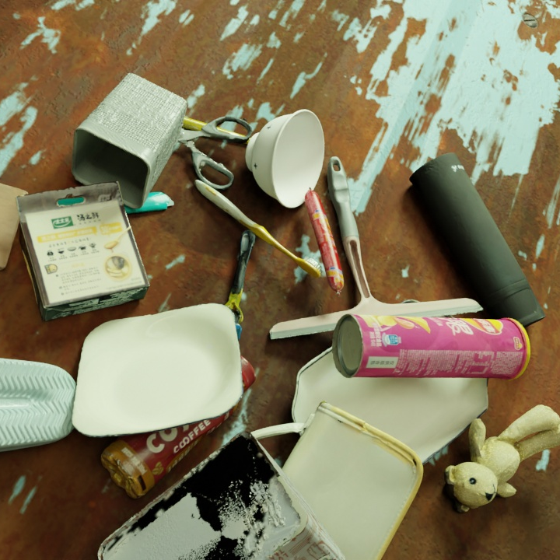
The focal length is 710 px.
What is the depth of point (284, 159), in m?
0.845
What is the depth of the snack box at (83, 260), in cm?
75.9
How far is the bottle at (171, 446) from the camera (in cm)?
71.6
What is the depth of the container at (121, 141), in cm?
80.5
